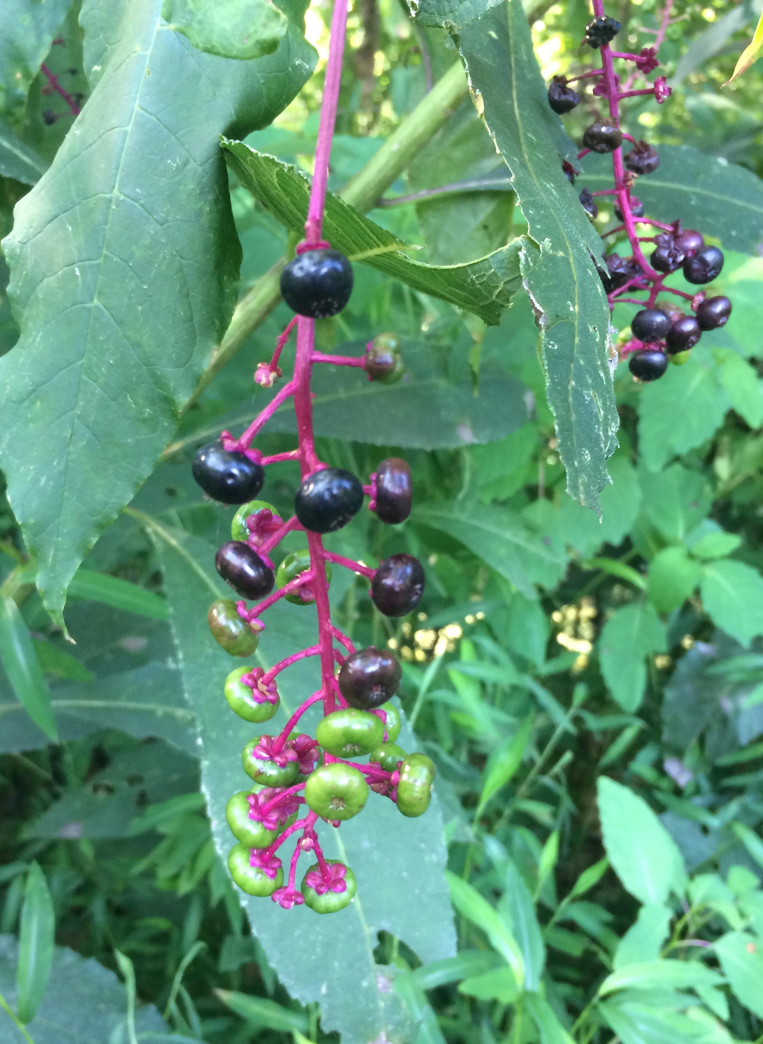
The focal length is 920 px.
<question>Find the real distance, not the image one, between the green leaf located at column 379, row 242 and the glossy black berry located at column 317, row 283. Tell me briefly.</question>
<answer>Estimated: 11 millimetres.</answer>
<question>Give me the depth of the glossy black berry located at column 317, row 283. Tell me briefly.</question>
<answer>Around 100 millimetres.</answer>
